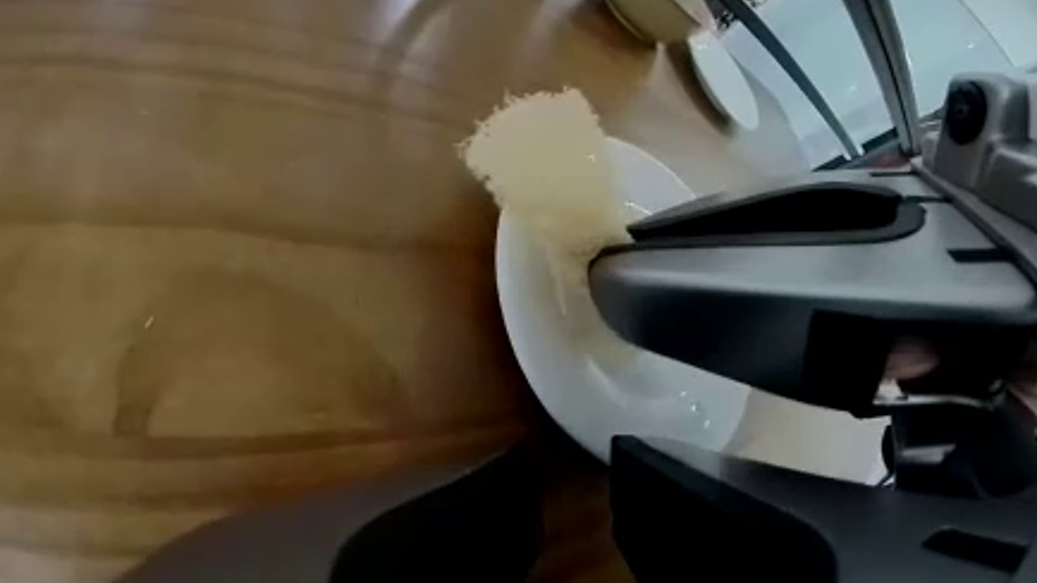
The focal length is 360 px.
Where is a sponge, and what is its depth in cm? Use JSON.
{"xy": [545, 166], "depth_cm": 9.4}
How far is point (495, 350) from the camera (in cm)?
11.3
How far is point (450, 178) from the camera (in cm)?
12.4
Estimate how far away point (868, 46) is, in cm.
55.6
